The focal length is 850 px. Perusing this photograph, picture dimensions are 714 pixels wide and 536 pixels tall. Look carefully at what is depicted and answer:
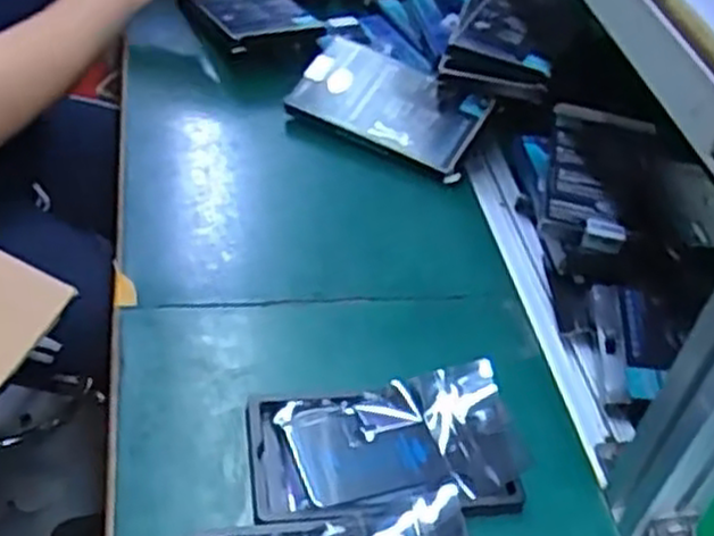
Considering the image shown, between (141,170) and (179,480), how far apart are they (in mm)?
310

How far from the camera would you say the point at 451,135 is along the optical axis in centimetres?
75.4

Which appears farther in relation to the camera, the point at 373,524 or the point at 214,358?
the point at 214,358

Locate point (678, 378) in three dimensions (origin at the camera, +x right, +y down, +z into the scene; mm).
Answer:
(169, 58, 442)

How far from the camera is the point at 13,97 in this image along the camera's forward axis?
757mm

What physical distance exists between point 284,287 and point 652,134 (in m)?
0.366

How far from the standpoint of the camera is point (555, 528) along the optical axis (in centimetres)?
49.6

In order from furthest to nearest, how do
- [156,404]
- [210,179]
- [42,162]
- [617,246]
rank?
1. [42,162]
2. [210,179]
3. [617,246]
4. [156,404]

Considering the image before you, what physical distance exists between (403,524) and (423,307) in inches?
7.38

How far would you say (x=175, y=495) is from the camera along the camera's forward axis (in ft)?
1.596

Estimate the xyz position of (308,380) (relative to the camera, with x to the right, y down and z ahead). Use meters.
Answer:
(-0.032, 0.074, 0.553)

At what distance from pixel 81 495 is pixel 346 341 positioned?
819mm

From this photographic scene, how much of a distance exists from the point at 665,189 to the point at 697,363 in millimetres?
270

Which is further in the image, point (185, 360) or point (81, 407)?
point (81, 407)

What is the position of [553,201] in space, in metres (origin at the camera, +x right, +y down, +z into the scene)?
(0.149, -0.050, 0.649)

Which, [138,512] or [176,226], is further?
[176,226]

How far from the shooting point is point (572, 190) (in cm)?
66.8

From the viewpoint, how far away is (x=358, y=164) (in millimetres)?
747

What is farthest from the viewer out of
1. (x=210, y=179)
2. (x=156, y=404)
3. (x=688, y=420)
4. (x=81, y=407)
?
(x=81, y=407)

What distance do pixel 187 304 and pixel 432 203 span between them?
0.238 metres

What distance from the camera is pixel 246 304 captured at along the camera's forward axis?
0.606 meters

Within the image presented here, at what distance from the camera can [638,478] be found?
1.587 feet

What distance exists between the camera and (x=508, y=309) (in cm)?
63.5
